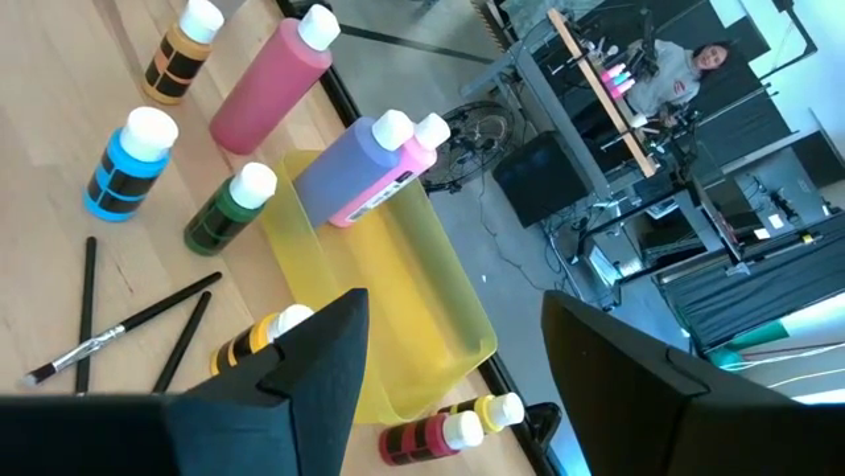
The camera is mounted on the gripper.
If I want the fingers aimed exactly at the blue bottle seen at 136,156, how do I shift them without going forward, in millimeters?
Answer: Left 187 millimeters, up 8 millimeters.
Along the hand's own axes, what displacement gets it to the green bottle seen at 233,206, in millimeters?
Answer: Left 145 millimeters, down 33 millimeters, forward 198 millimeters.
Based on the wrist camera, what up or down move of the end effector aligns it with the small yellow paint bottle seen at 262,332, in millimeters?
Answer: Down 101 millimeters.
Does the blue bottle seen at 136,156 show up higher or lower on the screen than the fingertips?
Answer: Higher.
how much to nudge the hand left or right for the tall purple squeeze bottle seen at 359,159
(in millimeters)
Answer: Left 60 millimeters.
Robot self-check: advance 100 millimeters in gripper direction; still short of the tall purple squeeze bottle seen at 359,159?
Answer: Yes.
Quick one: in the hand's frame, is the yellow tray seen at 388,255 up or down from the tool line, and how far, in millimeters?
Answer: Down 149 millimeters.
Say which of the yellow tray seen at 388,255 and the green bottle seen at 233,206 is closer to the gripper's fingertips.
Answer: The green bottle.
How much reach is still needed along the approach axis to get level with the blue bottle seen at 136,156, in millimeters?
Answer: 168 millimeters.
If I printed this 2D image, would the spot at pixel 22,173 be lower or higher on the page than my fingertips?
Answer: Higher.
